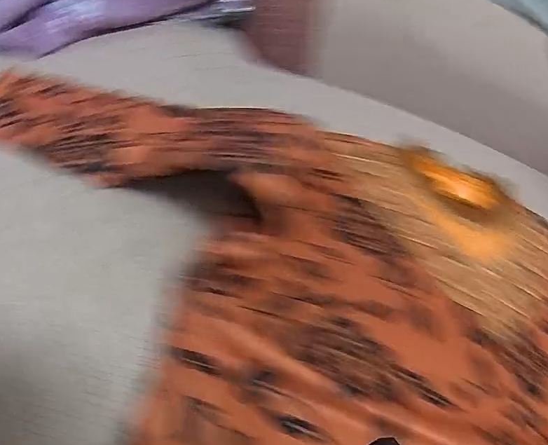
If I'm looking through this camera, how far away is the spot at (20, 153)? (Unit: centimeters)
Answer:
33.8cm
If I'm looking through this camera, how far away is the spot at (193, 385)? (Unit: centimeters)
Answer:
21.7cm
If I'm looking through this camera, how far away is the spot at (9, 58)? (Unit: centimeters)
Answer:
47.4cm
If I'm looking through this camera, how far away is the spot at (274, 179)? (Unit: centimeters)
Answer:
28.6cm
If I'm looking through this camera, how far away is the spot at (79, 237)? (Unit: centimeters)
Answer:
28.2cm
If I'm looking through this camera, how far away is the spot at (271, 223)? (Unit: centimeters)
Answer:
32.0cm
